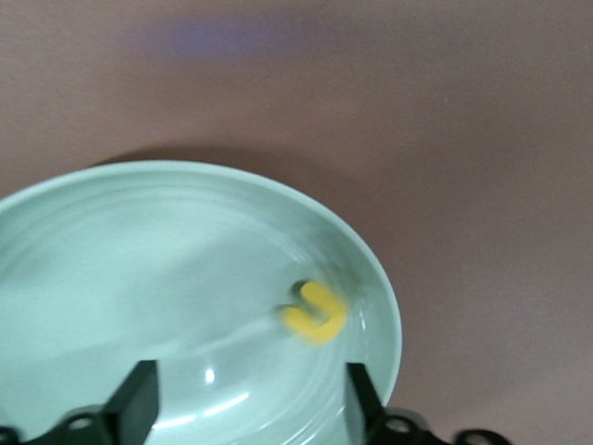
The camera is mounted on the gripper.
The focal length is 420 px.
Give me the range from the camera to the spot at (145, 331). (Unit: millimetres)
177 mm
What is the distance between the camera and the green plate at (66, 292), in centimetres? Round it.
16 cm
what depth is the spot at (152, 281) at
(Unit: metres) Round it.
0.17 m
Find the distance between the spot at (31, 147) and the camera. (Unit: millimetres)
141 mm
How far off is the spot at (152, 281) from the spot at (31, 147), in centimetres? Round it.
7 cm
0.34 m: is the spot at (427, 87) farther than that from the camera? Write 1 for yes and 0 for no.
0
